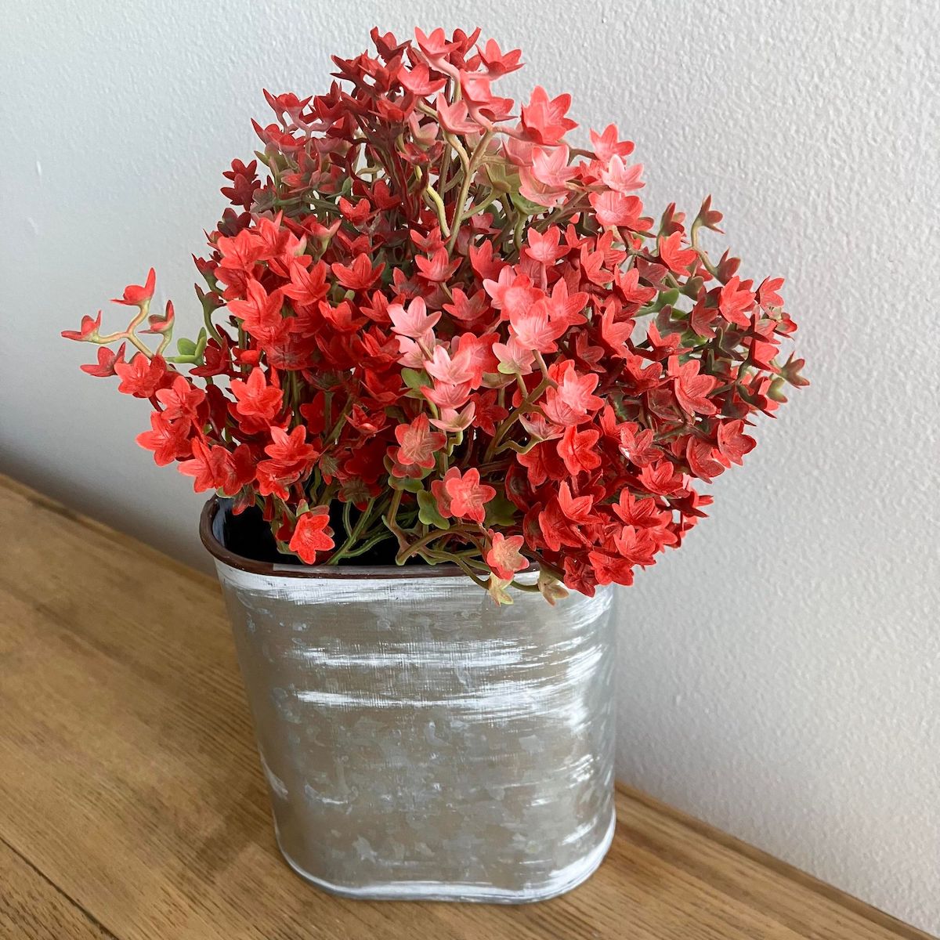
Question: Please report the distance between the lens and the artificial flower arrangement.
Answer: approximately 39.8cm

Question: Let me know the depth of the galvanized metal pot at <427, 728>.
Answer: approximately 47.7cm

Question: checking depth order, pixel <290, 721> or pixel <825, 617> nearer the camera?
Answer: pixel <290, 721>

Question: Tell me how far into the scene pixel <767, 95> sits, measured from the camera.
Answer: approximately 49.0cm

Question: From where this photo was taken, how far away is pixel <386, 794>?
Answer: approximately 49.4cm

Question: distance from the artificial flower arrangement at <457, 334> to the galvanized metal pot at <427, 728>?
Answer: approximately 16.1cm

